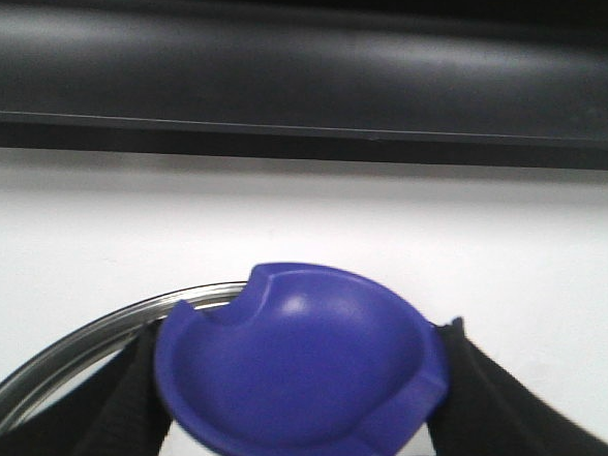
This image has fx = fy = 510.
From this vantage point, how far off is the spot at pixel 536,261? approx. 454 millimetres
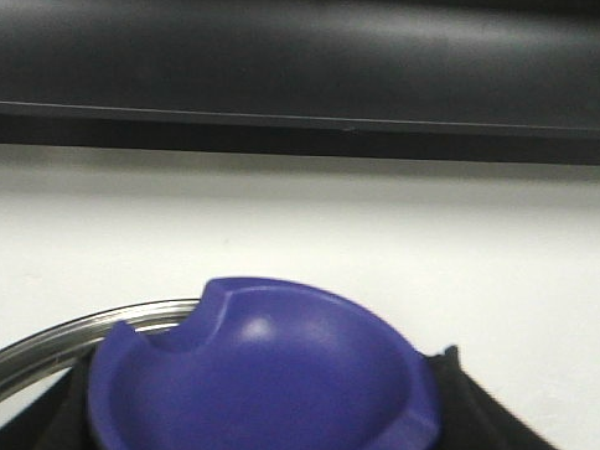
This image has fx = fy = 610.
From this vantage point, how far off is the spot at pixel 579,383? approx. 493 millimetres
